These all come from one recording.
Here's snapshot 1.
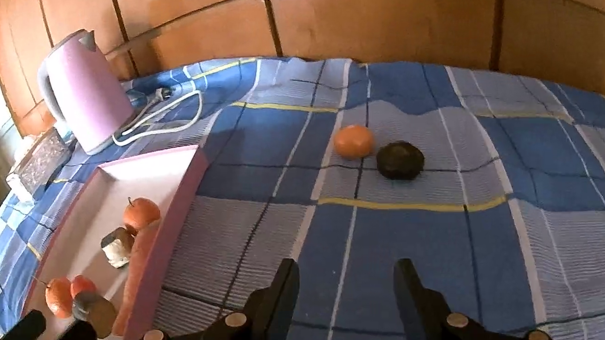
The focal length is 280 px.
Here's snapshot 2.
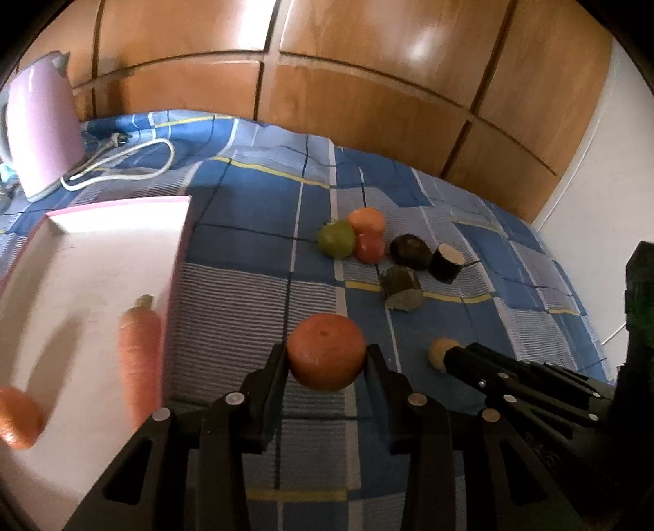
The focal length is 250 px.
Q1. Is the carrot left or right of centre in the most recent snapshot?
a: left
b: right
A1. a

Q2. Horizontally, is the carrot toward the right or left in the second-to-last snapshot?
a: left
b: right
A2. a

